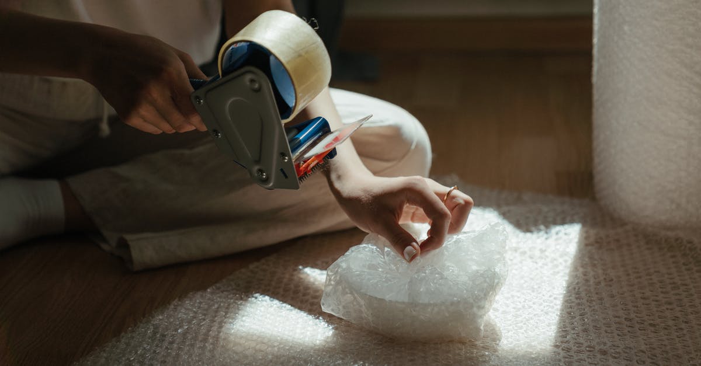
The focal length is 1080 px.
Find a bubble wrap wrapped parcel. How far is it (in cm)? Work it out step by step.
Pixel: (419, 285)
Endpoints: (321, 299), (506, 272)
Size in pixels = √((506 - 321)² + (299 - 272)²) = 187 px
Physical size ≈ 20.6 cm
Distance = focal length × physical size / size in pixels = 1080 × 20.6 / 187 = 119.0 cm
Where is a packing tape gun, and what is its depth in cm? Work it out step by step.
Pixel: (269, 100)
Endpoints: (265, 12), (274, 187)
Size in pixels = √((274 - 265)² + (187 - 12)²) = 175 px
Physical size ≈ 17.2 cm
Distance = focal length × physical size / size in pixels = 1080 × 17.2 / 175 = 106.1 cm
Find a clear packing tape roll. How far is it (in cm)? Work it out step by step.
Pixel: (288, 55)
Endpoints: (253, 20), (322, 89)
Size in pixels = √((322 - 253)² + (89 - 20)²) = 98 px
Physical size ≈ 9.3 cm
Distance = focal length × physical size / size in pixels = 1080 × 9.3 / 98 = 102.5 cm
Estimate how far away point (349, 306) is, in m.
1.215
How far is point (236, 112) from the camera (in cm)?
107.4
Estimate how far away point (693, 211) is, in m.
1.401
